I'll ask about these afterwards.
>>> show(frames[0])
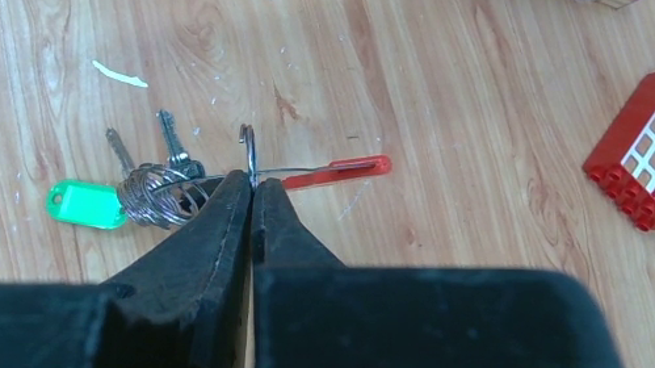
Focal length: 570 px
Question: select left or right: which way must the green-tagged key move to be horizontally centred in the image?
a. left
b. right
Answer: b

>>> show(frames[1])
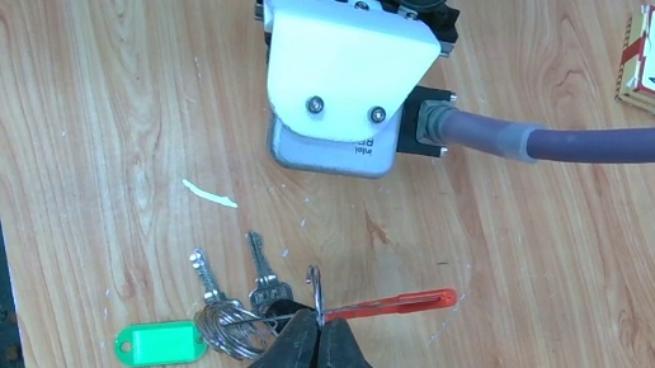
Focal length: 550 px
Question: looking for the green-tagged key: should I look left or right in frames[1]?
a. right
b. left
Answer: b

